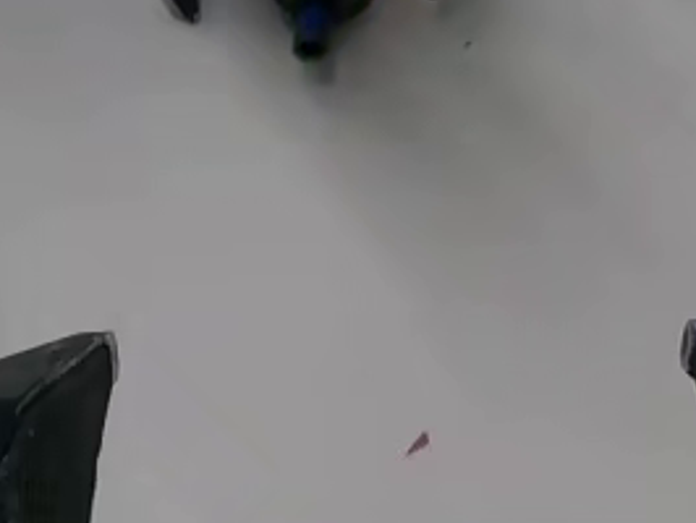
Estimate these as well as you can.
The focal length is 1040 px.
In three-dimensional space, how far apart are the spot at pixel (3, 430) and the spot at pixel (249, 139), in inches?
Around 8.3 in, point to point.
What's the distance to the spot at pixel (69, 506) from the camera position, in inches?
3.3 in, roughly.
What distance is the spot at pixel (375, 244) from the camera at, in inches?
About 10.3 in.
Which one is more distant from the lens: the spot at pixel (3, 430) or the spot at pixel (383, 192)?
I'd go with the spot at pixel (383, 192).
What's the z-distance of the spot at pixel (626, 11) from the camera, in inches?
Somewhere near 12.3 in.
Estimate the distance from the camera to the spot at pixel (249, 139). Give it in inches.
I'd say 11.0 in.
Is the spot at pixel (427, 14) less than 30 in from the camera?
yes
